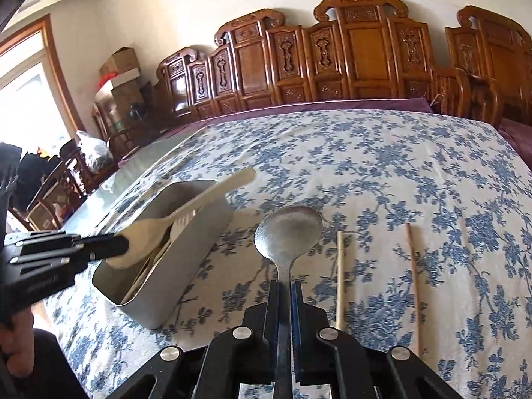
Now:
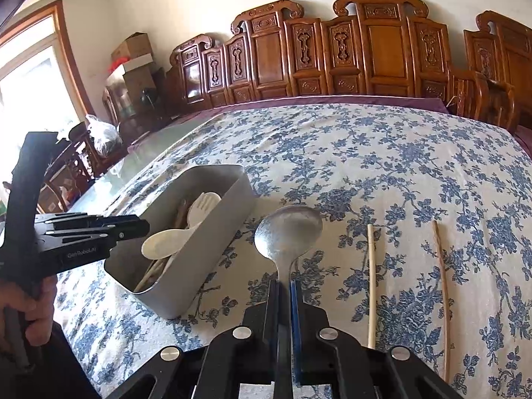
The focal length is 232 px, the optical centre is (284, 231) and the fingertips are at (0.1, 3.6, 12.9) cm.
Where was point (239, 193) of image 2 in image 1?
[215, 207]
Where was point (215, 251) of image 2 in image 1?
[192, 263]
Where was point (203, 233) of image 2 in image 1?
[180, 247]
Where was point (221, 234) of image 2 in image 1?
[198, 248]
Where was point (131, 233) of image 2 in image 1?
[102, 253]
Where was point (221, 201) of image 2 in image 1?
[196, 216]
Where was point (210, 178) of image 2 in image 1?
[189, 193]
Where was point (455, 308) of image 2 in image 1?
[428, 311]
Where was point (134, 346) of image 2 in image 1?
[122, 355]
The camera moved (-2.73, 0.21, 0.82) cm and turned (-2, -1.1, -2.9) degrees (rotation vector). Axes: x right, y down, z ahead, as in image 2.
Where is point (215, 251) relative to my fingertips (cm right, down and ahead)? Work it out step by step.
Match in image 1: (192, 263)
Lens distortion: too large to triangulate
Depth by eye: about 24.9 cm
Right of the camera: about -7.7 cm
Down from the camera: about 2.2 cm
From the fingertips = (right, down, depth) - fingertips = (-7.7, 2.2, 24.9) - (0.1, 3.6, 12.9) = (-7.8, -1.4, 12.0) cm
Between the fingers? no
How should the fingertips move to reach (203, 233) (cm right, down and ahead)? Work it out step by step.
Match in image 1: (180, 247)
Lens distortion: too large to triangulate
Depth by eye: about 22.6 cm
Right of the camera: about -8.3 cm
Down from the camera: about 0.2 cm
From the fingertips = (right, down, depth) - fingertips = (-8.3, 0.2, 22.6) - (0.1, 3.6, 12.9) = (-8.4, -3.4, 9.7) cm
Between the fingers? no
